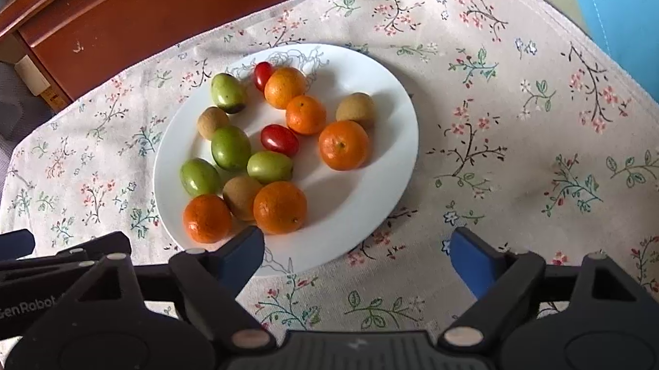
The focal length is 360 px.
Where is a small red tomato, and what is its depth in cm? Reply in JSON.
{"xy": [276, 137], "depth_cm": 24.7}
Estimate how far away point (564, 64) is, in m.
0.195
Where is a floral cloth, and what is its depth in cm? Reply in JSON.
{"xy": [546, 152], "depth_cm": 22.4}
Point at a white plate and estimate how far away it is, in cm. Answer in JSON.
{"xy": [349, 205], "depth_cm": 22.4}
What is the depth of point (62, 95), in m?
0.337
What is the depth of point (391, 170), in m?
0.230
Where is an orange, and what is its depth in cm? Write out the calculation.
Location: (281, 203)
Endpoints: (253, 207), (307, 207)
Span in pixels = 307 - 253 = 54 px
Real span: about 3.2 cm
Depth = focal length * real span / span in pixels = 360 * 3.2 / 54 = 21.3 cm
